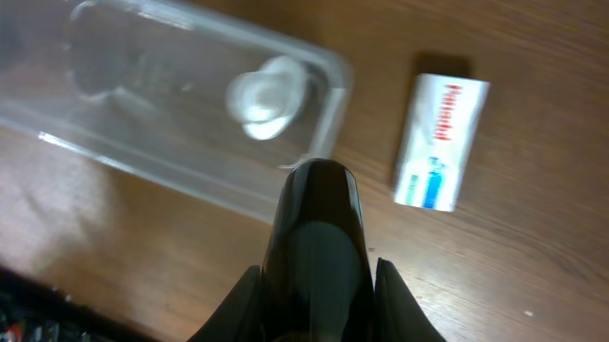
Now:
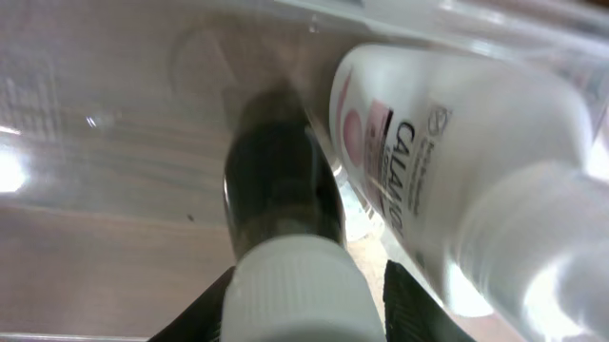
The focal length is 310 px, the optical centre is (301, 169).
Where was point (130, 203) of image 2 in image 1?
[188, 131]
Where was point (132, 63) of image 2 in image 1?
[205, 65]
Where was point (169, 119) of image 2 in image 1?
[214, 92]
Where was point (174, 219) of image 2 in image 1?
[205, 144]
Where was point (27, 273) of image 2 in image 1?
[134, 160]
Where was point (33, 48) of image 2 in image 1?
[171, 55]
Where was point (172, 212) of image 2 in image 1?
[206, 140]
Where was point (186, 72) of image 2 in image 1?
[226, 72]
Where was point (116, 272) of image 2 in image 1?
[172, 169]
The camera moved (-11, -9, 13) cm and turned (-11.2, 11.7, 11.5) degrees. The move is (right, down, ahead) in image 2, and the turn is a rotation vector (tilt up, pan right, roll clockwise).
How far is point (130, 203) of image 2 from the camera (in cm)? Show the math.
In image 1: (188, 131)
Lens distortion: small
Without the rotation = (188, 131) rotated by (11.2, -11.7, -11.5) degrees = (90, 94)
Parallax in y = 94 − 203 = -109 px
Pixels from centre = 94 − 169 = -75 px
Depth = (focal length × move down − pixels from centre × move ahead) ÷ parallax = (310 × (-9) − (-75) × 13) ÷ (-109) = (-2790 − (-975)) ÷ (-109) = -1815 ÷ (-109) = 16.7 cm
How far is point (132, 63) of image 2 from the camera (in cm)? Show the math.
In image 1: (205, 65)
Lens distortion: small
Without the rotation = (205, 65) rotated by (11.2, -11.7, -11.5) degrees = (87, 10)
Parallax in y = 10 − 63 = -53 px
Pixels from centre = 10 − 169 = -159 px
Depth = (focal length × move down − pixels from centre × move ahead) ÷ parallax = (310 × (-9) − (-159) × 13) ÷ (-53) = (-2790 − (-2067)) ÷ (-53) = -723 ÷ (-53) = 13.6 cm
